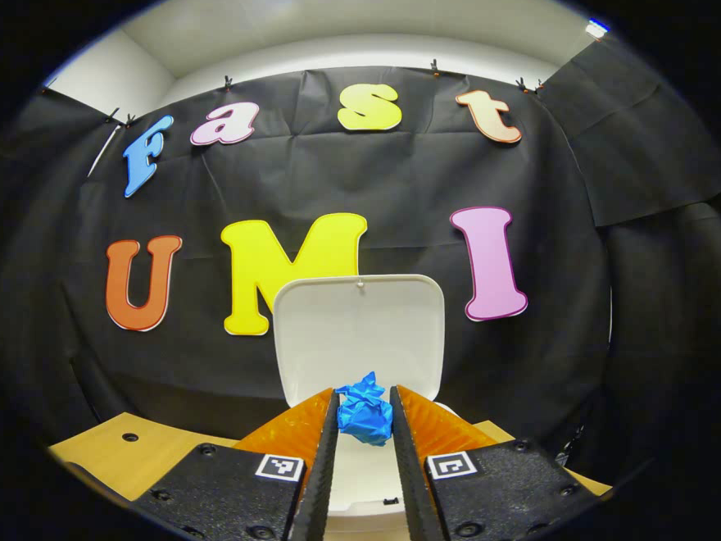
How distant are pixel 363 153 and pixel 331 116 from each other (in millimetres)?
187

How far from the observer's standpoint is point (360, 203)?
1.937 feet

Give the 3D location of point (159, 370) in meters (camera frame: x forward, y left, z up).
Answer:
(0.453, 0.494, -0.266)

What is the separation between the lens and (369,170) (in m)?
0.617

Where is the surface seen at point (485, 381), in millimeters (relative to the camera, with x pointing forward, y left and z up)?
(529, -301, -303)

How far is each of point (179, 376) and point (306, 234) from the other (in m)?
0.488

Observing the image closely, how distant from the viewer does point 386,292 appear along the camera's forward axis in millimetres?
282

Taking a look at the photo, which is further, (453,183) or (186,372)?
(453,183)

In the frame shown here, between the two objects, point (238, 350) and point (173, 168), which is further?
point (173, 168)

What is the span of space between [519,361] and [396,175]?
24.07 inches

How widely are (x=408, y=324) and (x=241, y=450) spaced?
0.240 m

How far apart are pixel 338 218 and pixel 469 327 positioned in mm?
402

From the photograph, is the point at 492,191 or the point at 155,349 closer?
the point at 155,349

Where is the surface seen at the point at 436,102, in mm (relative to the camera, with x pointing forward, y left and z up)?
(685, -246, 644)

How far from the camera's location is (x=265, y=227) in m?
0.560

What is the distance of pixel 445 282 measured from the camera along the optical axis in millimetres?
547

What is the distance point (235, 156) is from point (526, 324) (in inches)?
35.24

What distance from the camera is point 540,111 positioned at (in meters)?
0.593

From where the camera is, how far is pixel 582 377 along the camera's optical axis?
432 millimetres

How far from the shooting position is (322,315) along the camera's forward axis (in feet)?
0.892

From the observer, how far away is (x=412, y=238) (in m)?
0.576
